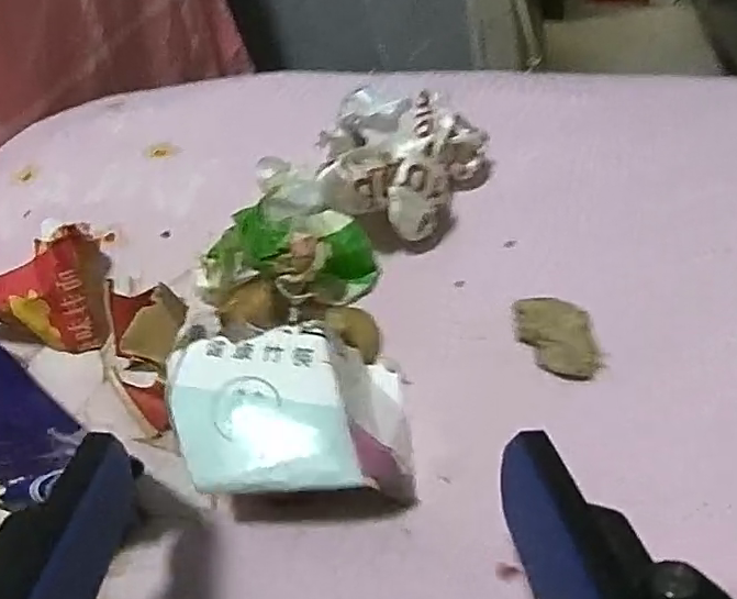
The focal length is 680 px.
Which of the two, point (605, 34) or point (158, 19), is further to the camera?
point (605, 34)

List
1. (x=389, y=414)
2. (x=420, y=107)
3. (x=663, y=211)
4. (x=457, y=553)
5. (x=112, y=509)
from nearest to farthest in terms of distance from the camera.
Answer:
(x=112, y=509) → (x=457, y=553) → (x=389, y=414) → (x=663, y=211) → (x=420, y=107)

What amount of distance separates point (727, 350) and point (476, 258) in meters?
0.078

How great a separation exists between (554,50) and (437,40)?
73.0cm

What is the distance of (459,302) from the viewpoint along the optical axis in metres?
0.186

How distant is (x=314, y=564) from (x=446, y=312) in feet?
0.260

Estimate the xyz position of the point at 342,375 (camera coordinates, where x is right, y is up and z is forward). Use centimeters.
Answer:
(-0.6, -1.6, 14.3)

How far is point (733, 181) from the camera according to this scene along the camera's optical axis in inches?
7.44

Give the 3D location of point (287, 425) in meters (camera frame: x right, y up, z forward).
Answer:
(-0.016, -0.025, 0.132)

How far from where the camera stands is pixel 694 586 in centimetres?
7.5

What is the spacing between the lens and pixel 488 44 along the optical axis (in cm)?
64.3

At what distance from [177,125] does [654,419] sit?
0.226 metres

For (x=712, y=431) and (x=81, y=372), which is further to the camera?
(x=81, y=372)

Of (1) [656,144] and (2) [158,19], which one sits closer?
(1) [656,144]

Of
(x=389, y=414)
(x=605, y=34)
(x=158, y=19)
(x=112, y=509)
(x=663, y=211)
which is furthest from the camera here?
(x=605, y=34)

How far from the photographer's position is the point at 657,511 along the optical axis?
12.7 centimetres

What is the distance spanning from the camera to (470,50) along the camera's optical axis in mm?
647

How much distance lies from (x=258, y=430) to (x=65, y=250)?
0.106 metres

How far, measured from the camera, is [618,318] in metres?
0.166

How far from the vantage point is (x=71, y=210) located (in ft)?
0.834

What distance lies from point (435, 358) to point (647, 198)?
85 millimetres

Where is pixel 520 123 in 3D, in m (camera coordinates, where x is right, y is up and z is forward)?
(0.057, 0.064, 0.240)

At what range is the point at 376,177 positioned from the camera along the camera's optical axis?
0.636 ft
